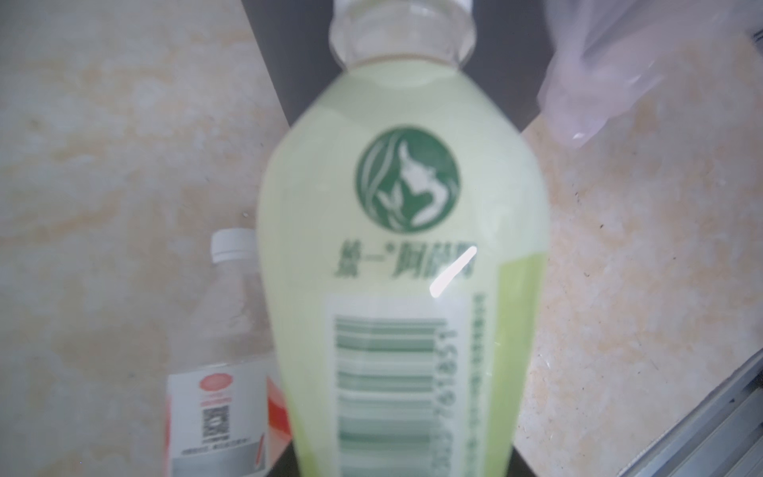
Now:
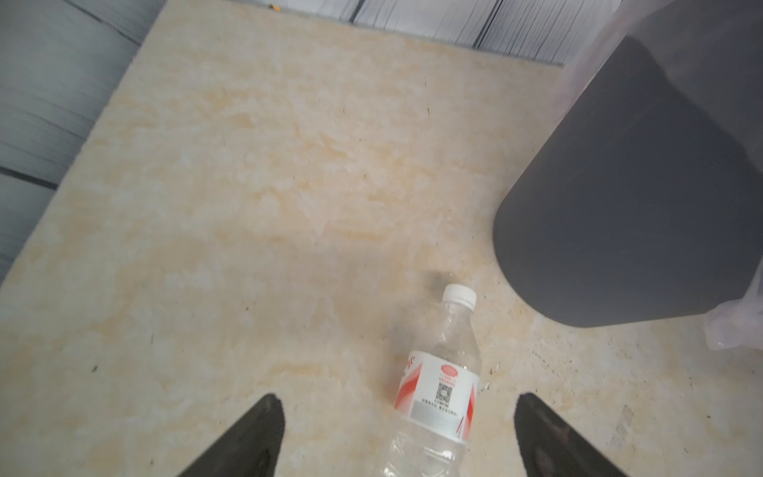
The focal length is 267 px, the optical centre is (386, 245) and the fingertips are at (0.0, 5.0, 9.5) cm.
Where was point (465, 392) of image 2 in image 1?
[255, 395]
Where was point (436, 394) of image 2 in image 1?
[204, 430]
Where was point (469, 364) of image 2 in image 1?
[262, 346]
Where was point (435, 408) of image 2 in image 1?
[207, 453]
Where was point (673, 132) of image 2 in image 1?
out of view
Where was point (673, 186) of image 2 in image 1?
out of view
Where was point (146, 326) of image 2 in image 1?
out of view
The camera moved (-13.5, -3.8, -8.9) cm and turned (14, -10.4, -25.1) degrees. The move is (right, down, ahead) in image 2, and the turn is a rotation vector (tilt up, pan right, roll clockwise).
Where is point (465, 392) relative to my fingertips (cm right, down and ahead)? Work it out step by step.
Same point in image 1: (255, 395)
Lens distortion: small
With the camera's turn undone = (255, 395) rotated by (-14, 10.4, 25.1) degrees = (229, 404)
Shift in x = 229 − 465 = -236 px
Pixels from centre = 229 − 386 = -157 px
Depth = (focal length × move right − pixels from centre × move ahead) / shift = (267 × (-13.5) − (-157) × (-8.9)) / (-236) = (-3604.5 − 1397.3) / (-236) = -5001.8 / (-236) = 21.2 cm
Right of the camera ≈ 6.3 cm
Down from the camera ≈ 10.9 cm
From the fingertips = (right, down, depth) − fingertips = (6.3, 10.9, 21.2) − (0.0, 5.0, 9.5) = (6.3, 5.9, 11.7) cm
If I closed now, would that point be between the fingertips? no
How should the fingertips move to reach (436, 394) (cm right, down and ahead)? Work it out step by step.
Same point in image 1: (204, 430)
Lens distortion: small
With the camera's turn undone = (204, 430) rotated by (-14, 10.4, 25.1) degrees = (169, 412)
Shift in x = 169 − 436 = -267 px
Pixels from centre = 169 − 386 = -217 px
Depth = (focal length × move right − pixels from centre × move ahead) / shift = (267 × (-13.5) − (-217) × (-8.9)) / (-267) = (-3604.5 − 1931.3) / (-267) = -5535.8 / (-267) = 20.7 cm
Right of the camera ≈ 3.9 cm
Down from the camera ≈ 10.8 cm
From the fingertips = (right, down, depth) − fingertips = (3.9, 10.8, 20.7) − (0.0, 5.0, 9.5) = (3.9, 5.8, 11.2) cm
If I closed now, would that point be between the fingertips? no
